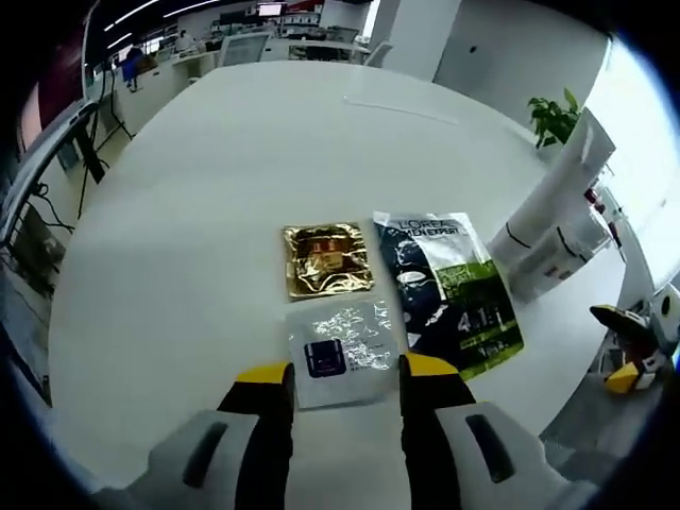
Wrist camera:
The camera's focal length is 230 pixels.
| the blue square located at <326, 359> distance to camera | 13 cm |
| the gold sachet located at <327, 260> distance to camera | 17 cm |
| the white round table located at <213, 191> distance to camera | 20 cm |
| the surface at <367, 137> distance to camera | 29 cm |
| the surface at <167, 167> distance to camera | 21 cm |
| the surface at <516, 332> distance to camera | 16 cm |
